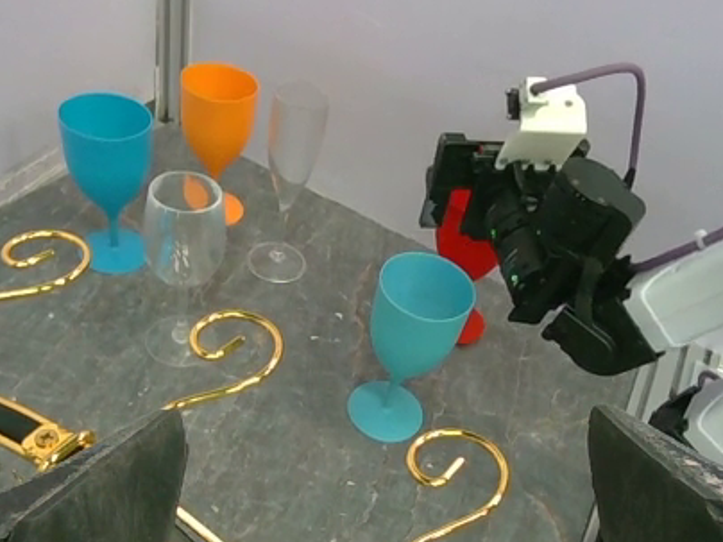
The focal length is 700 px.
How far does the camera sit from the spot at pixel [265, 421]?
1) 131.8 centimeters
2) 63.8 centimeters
2
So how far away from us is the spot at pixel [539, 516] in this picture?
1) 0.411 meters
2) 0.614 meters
2
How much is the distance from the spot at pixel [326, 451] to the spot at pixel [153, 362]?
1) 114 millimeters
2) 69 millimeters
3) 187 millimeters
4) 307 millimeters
3
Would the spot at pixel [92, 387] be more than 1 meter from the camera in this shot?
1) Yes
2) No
2
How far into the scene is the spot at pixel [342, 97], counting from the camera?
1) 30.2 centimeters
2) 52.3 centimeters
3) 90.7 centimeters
3
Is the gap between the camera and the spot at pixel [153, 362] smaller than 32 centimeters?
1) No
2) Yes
1
